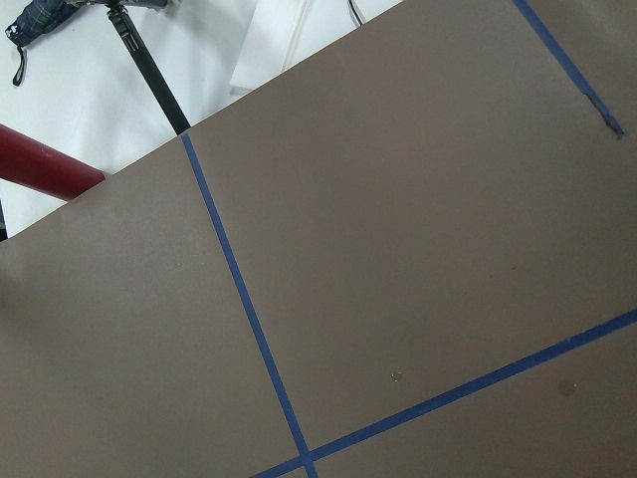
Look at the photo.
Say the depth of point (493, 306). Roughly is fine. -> About 43 centimeters
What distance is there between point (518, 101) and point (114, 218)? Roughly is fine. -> About 48 centimeters
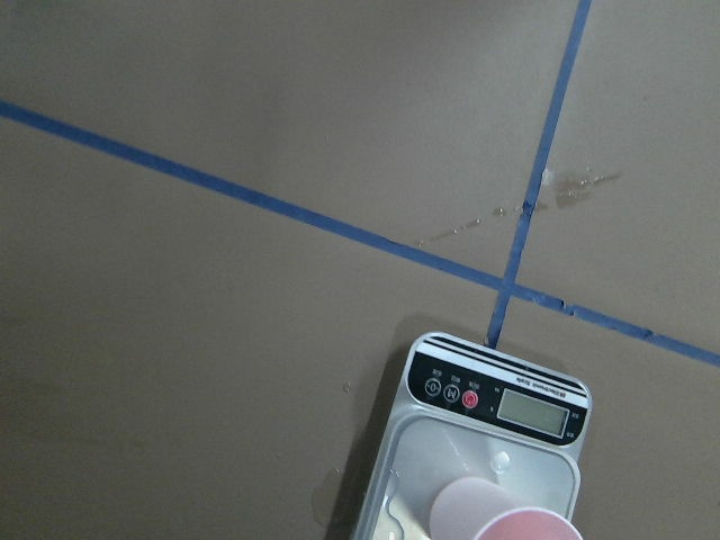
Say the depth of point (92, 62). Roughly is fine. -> About 36 centimeters
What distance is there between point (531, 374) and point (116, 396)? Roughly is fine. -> About 30 centimeters
